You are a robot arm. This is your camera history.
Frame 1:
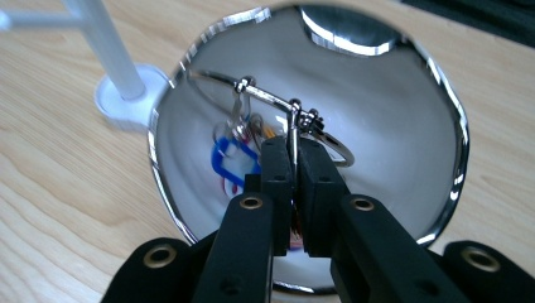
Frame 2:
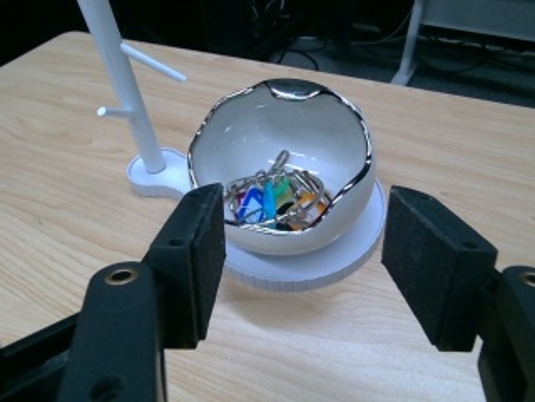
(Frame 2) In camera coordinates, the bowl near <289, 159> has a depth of 32 centimeters.
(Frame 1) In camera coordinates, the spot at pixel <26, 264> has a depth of 17 centimeters.
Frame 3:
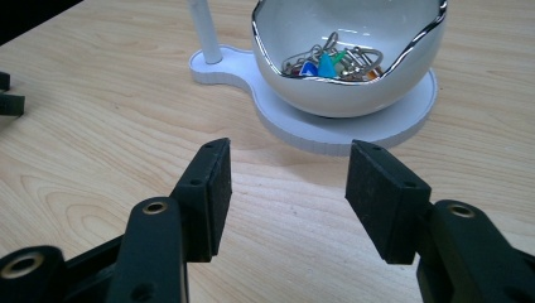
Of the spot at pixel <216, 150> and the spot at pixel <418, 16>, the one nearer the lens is the spot at pixel <216, 150>.
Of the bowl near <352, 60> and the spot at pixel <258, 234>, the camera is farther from the bowl near <352, 60>.
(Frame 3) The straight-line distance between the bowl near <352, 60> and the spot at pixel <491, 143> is 13 centimeters.
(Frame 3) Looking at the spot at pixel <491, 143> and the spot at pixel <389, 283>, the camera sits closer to the spot at pixel <389, 283>.
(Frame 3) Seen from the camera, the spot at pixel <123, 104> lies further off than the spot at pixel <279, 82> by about 12 centimeters.
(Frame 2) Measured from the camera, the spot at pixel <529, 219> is 31 centimeters away.
